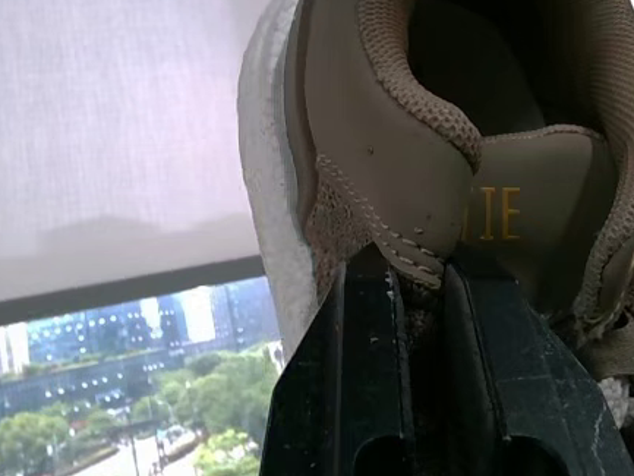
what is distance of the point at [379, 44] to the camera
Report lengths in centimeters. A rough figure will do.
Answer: 9 centimeters.
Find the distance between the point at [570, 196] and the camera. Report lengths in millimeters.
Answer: 94 millimeters.
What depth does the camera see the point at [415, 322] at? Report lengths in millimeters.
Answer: 85 millimeters.
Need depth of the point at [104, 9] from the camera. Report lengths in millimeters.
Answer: 770 millimeters.
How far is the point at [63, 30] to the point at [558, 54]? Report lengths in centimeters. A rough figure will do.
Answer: 78 centimeters.
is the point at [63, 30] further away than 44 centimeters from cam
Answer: Yes.
